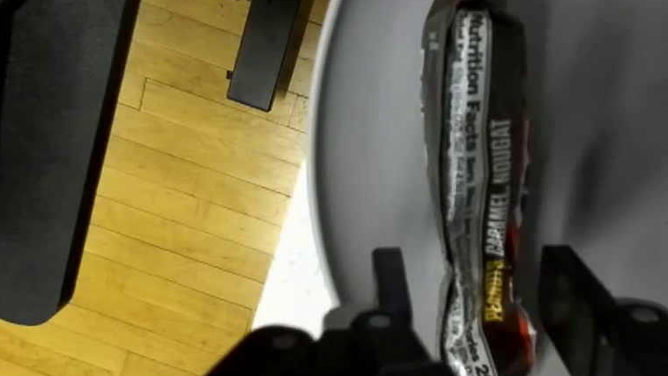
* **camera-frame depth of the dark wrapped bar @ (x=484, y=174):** 16.3 cm
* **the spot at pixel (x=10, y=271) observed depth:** 32.4 cm
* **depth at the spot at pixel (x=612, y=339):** 11.4 cm
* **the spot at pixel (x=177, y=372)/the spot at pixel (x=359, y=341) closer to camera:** The spot at pixel (x=359, y=341)
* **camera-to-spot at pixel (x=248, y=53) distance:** 101.6 cm
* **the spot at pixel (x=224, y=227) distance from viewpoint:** 118.5 cm
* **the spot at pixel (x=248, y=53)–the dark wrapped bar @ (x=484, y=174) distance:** 89.3 cm
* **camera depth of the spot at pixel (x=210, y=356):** 126.8 cm
